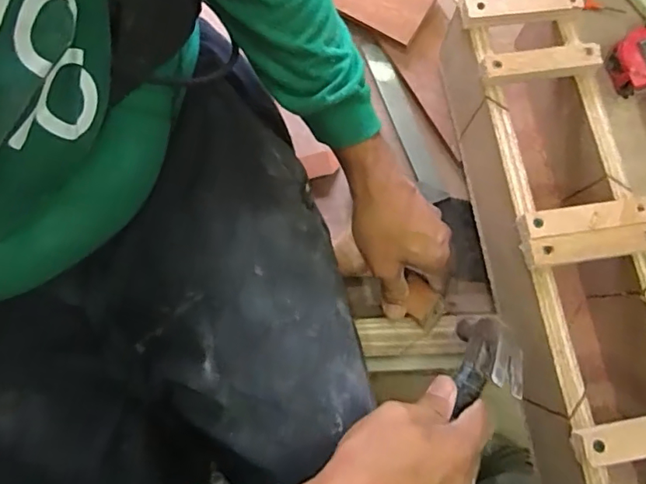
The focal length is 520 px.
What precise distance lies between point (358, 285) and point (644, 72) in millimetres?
384

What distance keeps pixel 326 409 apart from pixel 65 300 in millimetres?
222

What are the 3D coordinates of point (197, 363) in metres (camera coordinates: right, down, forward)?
(-0.099, 0.093, 0.433)

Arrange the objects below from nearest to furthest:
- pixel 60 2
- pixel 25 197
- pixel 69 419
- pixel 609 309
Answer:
pixel 60 2
pixel 25 197
pixel 69 419
pixel 609 309

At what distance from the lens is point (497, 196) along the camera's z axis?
0.509 m

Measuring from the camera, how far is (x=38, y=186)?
323mm

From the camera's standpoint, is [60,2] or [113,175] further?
[113,175]

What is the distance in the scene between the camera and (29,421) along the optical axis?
1.321ft

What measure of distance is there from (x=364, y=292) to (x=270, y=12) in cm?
31.2

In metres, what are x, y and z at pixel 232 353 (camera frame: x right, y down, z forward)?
(-0.069, 0.083, 0.419)

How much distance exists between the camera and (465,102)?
20.32 inches

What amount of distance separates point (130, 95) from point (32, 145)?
0.088m

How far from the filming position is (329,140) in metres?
0.425

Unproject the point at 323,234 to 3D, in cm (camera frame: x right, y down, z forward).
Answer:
(0.1, -0.9, 47.4)

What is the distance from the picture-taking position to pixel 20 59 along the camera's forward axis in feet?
0.794

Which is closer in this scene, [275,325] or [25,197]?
[25,197]

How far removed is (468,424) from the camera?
394 millimetres

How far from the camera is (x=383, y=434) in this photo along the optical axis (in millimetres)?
373

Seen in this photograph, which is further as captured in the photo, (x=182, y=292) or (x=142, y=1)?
(x=182, y=292)

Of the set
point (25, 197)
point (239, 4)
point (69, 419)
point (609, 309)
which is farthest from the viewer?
point (609, 309)

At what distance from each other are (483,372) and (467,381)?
14 mm

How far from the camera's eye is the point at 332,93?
39.1 cm

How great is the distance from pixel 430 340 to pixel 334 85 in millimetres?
270
